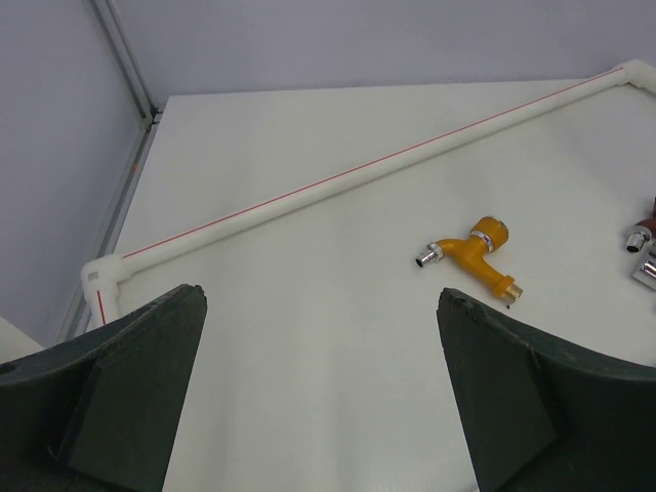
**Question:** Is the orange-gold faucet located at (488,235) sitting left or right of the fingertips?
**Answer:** right

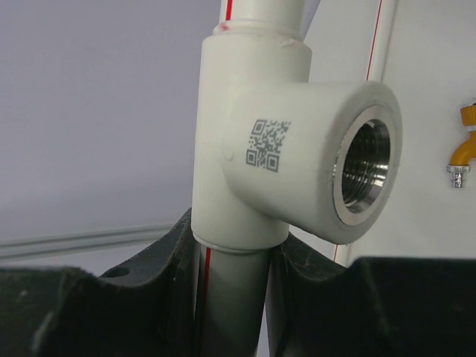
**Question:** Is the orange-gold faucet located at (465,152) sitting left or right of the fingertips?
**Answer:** right

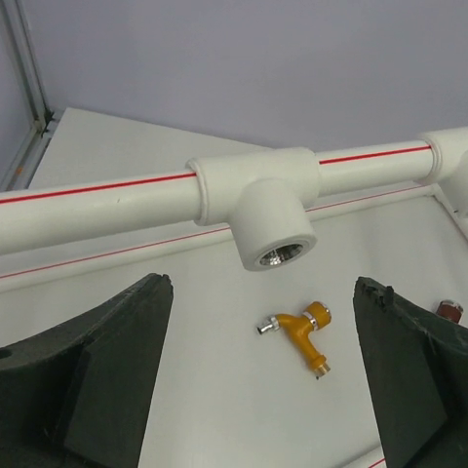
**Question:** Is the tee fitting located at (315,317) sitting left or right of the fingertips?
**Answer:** right

